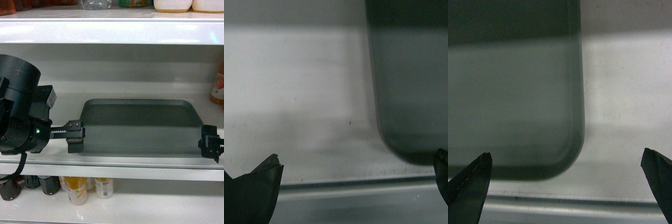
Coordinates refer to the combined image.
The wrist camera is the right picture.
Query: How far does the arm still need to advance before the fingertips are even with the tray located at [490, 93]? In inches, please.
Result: In the pointing direction, the distance still to close between the jaws and the tray located at [490, 93] is 2.9 in.
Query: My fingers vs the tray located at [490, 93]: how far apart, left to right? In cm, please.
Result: To be in line with the tray located at [490, 93], the fingertips should slide 6.2 cm left.
